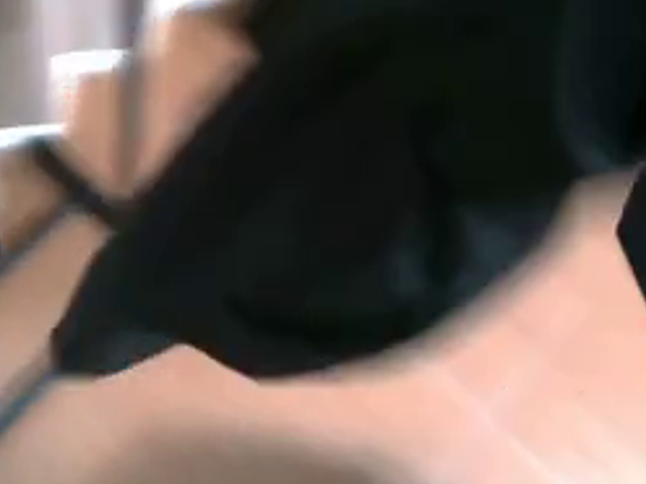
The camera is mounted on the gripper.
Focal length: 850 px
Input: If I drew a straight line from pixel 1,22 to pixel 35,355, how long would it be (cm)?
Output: 46.7
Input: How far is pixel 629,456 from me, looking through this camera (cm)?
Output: 134.9
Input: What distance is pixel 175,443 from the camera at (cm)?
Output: 119.1
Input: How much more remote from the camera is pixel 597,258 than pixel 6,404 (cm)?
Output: 30.8
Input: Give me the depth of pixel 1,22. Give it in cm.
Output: 99.0
